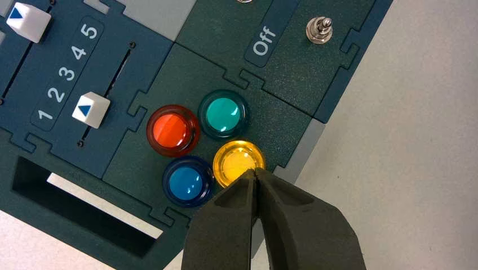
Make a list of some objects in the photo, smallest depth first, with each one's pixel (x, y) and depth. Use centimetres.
- green button: [222, 114], 14.7 cm
- red button: [172, 130], 14.7 cm
- blue button: [185, 183], 14.8 cm
- yellow button: [234, 158], 14.9 cm

